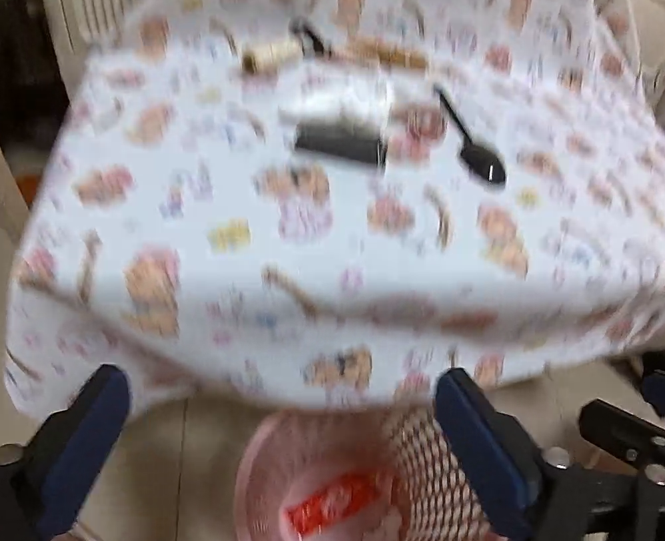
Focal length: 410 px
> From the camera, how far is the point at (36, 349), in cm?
The camera is 16.9 cm from the point at (36, 349).
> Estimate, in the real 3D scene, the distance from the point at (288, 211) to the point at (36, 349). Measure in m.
Just about 0.150 m.
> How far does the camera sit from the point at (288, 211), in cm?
18.6 cm.
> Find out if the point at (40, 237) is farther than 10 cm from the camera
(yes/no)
yes
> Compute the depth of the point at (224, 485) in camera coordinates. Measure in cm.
It's roughly 46.9 cm from the lens.
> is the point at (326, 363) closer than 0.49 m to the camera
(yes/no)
yes
